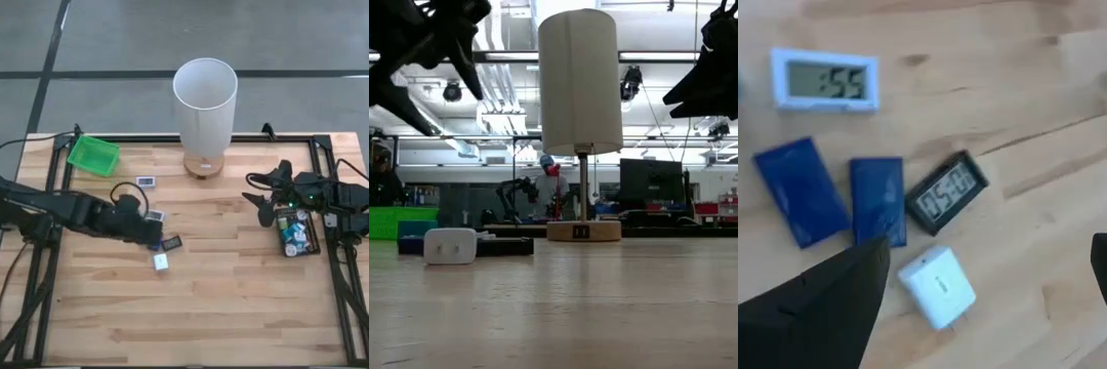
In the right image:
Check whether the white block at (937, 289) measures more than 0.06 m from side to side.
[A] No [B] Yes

[A] No

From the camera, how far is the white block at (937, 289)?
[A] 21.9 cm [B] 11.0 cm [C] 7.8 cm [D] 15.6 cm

[A] 21.9 cm

